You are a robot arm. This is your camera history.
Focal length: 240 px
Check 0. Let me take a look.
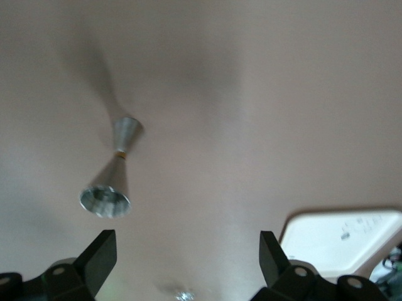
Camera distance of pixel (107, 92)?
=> About 275 millimeters.
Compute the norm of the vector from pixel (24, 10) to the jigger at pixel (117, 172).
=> About 168 millimeters.
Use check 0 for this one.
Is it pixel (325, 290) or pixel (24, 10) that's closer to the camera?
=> Pixel (325, 290).
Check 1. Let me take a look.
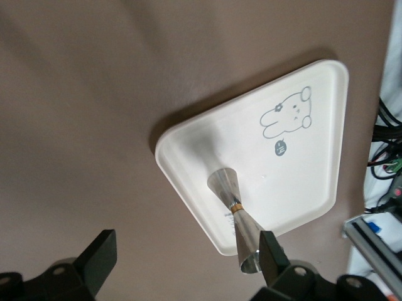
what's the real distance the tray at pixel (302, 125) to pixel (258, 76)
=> About 95 millimeters.
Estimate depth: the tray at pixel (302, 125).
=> About 295 millimeters.
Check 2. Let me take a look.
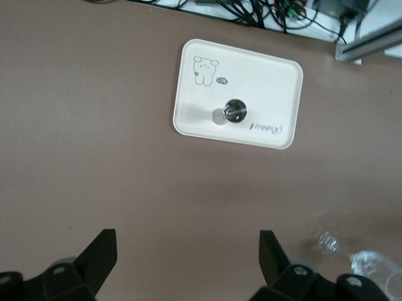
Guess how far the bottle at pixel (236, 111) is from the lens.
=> About 464 millimeters.
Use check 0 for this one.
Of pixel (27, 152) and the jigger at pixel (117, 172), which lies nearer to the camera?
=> The jigger at pixel (117, 172).
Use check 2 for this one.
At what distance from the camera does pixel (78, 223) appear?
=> About 538 millimeters.
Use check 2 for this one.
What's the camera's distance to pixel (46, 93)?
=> About 506 millimeters.
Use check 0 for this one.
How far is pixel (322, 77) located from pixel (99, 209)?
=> About 274 millimeters.
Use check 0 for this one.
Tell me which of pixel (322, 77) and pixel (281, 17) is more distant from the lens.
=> Pixel (322, 77).
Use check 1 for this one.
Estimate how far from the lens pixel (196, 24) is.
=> About 193 millimeters.
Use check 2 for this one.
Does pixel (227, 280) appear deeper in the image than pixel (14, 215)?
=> Yes.
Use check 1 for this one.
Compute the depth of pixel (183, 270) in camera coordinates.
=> About 453 millimeters.
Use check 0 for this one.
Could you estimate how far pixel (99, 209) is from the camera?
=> About 242 millimeters.
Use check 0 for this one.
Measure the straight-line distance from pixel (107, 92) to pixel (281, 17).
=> About 197 millimeters.
